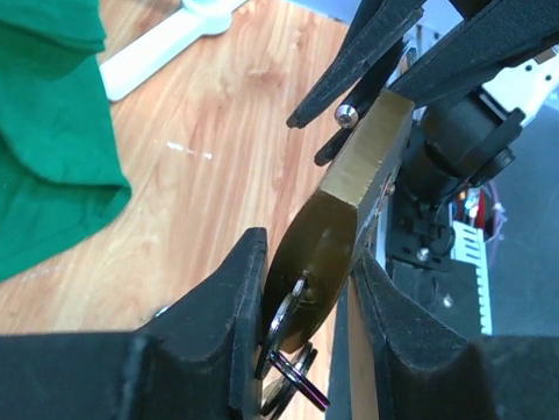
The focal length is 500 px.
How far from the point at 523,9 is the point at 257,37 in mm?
520

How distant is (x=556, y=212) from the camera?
60.2 cm

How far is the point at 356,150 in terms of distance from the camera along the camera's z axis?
11.0 centimetres

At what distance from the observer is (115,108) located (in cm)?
48.1

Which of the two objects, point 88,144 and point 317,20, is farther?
point 317,20

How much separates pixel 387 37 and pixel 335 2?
0.654 meters

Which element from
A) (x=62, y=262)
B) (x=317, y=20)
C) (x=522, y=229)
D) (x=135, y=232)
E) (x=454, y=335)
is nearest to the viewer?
(x=454, y=335)

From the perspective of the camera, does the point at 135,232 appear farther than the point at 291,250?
Yes

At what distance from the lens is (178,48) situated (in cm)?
53.2

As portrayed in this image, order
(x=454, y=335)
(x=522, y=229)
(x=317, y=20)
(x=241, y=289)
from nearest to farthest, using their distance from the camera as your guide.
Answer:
(x=454, y=335), (x=241, y=289), (x=522, y=229), (x=317, y=20)

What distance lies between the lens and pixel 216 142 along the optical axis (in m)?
0.500

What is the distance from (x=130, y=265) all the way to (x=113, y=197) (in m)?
0.060

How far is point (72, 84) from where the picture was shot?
1.405 feet

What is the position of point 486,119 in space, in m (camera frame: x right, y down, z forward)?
(0.179, -0.079, 0.419)

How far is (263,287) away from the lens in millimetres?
121

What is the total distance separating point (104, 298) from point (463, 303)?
0.328m

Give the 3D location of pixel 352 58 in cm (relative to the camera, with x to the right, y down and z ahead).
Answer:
(1.9, -3.9, 12.8)

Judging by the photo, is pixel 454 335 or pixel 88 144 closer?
pixel 454 335

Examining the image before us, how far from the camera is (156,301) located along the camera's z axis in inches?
15.81

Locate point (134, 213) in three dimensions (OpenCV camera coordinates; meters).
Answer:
(-0.122, 0.002, 0.434)

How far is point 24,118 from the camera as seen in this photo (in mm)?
376

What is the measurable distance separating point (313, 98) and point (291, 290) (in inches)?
2.13

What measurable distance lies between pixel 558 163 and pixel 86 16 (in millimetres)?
625
